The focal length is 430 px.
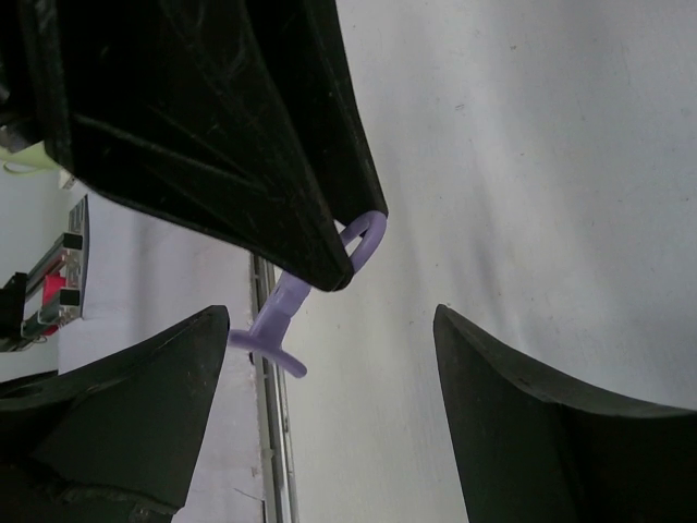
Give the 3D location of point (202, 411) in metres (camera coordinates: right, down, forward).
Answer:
(-0.042, 0.041, 0.122)

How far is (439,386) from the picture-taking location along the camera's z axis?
262 millimetres

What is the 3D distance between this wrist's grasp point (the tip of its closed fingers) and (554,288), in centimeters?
13.7

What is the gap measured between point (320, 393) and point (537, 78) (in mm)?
259

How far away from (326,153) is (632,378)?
0.18 m

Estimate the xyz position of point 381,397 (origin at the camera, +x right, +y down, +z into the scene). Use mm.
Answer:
(22, 88, 290)

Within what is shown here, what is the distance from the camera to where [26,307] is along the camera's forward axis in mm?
871

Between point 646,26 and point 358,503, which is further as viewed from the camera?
point 358,503

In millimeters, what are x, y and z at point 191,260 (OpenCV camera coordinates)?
(-184, -8, 497)

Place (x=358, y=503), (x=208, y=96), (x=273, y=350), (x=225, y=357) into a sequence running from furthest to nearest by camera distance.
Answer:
(x=225, y=357) → (x=358, y=503) → (x=273, y=350) → (x=208, y=96)

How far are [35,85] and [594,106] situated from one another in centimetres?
24.0

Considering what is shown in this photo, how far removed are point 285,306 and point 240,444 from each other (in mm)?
270

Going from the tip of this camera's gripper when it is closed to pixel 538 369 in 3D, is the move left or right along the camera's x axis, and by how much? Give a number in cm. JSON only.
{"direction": "right", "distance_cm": 4.7}

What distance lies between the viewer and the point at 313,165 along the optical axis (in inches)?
5.35

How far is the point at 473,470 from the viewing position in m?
0.10

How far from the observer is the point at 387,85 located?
323 millimetres

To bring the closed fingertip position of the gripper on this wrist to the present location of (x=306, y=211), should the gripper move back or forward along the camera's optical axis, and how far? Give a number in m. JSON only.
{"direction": "back", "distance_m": 0.040}

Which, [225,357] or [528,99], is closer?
[528,99]

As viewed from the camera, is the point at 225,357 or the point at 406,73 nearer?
the point at 406,73

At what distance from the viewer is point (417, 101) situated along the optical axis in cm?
30.1

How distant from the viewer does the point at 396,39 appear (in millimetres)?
322

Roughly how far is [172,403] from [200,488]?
0.39m

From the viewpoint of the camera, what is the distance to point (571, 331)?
21.6cm

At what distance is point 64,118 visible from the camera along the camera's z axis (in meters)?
0.10

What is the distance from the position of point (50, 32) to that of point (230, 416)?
14.62 inches

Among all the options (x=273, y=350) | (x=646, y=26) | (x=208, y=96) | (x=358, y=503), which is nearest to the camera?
(x=208, y=96)

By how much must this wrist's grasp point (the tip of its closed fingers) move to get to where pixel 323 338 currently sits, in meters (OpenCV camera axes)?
(-0.013, 0.038, 0.185)
